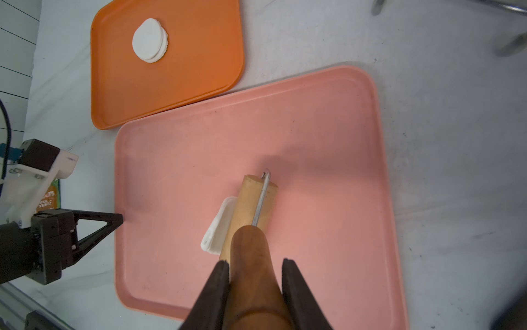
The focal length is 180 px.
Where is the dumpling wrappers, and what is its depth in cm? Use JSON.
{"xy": [149, 40], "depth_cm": 29.7}
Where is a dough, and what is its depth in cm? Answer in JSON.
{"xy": [219, 225], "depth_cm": 20.1}
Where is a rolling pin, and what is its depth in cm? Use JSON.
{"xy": [251, 205], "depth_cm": 17.0}
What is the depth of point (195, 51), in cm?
27.5
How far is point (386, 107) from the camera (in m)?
0.19
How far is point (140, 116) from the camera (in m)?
0.30
